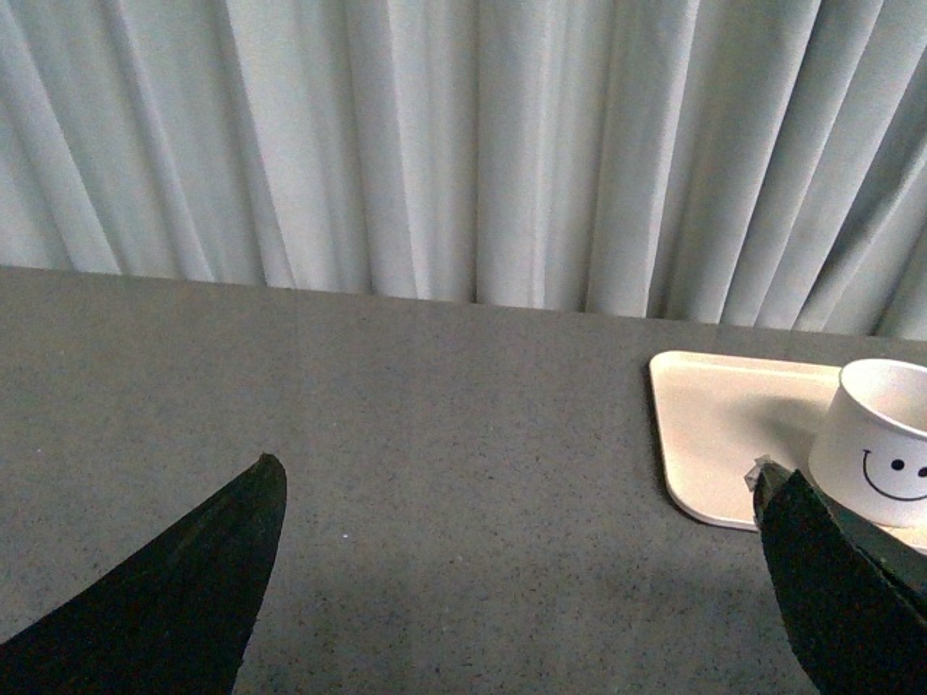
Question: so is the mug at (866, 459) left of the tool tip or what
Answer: No

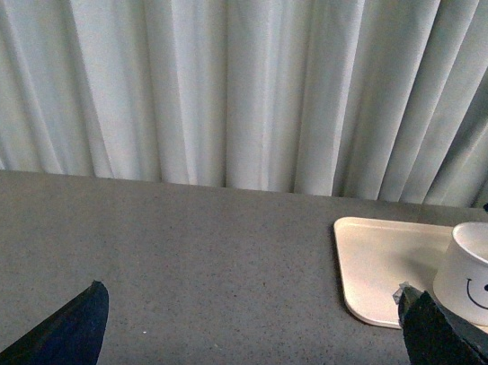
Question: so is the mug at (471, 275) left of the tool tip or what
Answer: No

